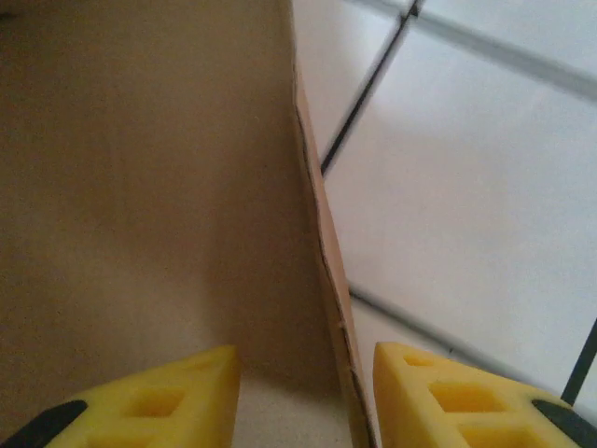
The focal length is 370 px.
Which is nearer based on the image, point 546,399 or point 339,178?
point 546,399

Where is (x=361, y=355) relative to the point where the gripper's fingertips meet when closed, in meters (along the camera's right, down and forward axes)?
(0.018, 0.006, 0.025)

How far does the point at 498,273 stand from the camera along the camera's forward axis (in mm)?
118

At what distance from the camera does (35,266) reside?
134mm

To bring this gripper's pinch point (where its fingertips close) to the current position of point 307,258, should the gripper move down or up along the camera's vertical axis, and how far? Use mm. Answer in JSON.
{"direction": "up", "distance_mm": 24}

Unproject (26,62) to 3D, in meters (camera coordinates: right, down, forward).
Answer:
(-0.110, -0.067, 0.148)

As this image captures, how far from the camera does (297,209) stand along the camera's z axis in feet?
0.414

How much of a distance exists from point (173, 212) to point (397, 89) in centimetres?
9.1

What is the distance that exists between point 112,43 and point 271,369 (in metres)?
0.139

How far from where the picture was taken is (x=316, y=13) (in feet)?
0.457

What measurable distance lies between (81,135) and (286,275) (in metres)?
0.096

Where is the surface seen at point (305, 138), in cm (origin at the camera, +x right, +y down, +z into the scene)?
(0.3, -3.2, 13.0)

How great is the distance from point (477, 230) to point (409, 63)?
64 millimetres

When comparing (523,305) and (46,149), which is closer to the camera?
(523,305)

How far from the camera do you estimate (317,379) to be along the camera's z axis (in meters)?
0.117

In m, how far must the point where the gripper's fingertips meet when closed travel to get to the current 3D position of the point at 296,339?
0.026

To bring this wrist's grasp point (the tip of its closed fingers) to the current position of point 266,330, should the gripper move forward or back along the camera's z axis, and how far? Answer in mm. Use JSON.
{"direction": "forward", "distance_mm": 28}

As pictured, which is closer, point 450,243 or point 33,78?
point 450,243

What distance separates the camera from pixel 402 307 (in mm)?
119

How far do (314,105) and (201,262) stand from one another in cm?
6.9

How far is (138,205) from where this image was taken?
0.133 meters

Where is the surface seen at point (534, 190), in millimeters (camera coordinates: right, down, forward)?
(78, -12, 121)

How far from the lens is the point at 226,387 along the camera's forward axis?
0.080 meters

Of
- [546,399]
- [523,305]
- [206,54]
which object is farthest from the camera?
[206,54]

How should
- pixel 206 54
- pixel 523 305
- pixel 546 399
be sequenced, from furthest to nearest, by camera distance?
1. pixel 206 54
2. pixel 523 305
3. pixel 546 399

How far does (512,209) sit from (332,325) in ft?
0.231

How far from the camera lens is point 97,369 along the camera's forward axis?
126mm
